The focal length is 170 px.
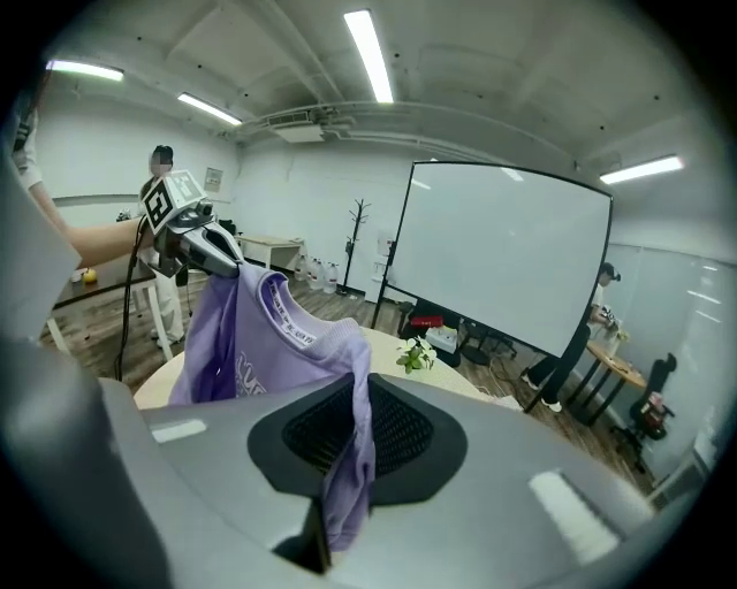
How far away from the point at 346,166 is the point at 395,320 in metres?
2.895

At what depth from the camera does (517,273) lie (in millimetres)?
717

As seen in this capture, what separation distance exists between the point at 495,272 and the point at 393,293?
2.381 m

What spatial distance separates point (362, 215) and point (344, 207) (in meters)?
0.372

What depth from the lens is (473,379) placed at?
1566 millimetres

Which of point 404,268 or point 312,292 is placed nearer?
point 404,268

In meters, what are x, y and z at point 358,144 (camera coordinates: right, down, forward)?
(-0.123, -2.718, 2.695)

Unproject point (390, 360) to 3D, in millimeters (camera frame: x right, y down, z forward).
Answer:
(91, 253, 592)

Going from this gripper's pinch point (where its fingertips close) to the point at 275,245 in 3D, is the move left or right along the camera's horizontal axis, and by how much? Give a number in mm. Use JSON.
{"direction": "left", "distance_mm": 1514}

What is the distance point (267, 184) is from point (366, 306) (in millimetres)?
3522

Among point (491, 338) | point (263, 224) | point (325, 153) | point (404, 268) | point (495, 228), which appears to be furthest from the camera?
point (263, 224)

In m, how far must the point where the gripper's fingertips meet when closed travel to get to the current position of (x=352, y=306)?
2.671

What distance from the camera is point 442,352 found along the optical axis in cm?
117.3

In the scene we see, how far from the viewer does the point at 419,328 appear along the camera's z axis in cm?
142.8

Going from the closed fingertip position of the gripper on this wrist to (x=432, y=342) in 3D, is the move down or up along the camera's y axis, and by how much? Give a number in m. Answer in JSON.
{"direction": "down", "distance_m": 0.340}

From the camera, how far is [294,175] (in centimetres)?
312.9

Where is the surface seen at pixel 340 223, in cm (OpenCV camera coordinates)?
(-45.8, -121.1, 305.7)

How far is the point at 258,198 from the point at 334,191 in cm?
199.3

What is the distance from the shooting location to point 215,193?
310.4 cm

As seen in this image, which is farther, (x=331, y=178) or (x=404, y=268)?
(x=331, y=178)

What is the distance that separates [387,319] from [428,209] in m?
1.839

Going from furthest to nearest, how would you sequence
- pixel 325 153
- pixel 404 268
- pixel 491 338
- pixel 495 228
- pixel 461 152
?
pixel 325 153, pixel 491 338, pixel 461 152, pixel 404 268, pixel 495 228

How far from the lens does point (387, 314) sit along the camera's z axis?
273.4cm

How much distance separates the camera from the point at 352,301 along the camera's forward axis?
2.931 m

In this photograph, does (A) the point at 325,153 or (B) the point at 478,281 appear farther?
(A) the point at 325,153

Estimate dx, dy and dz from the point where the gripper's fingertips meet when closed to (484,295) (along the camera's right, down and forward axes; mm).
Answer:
(653, -24, 734)

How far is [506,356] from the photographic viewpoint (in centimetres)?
208.1
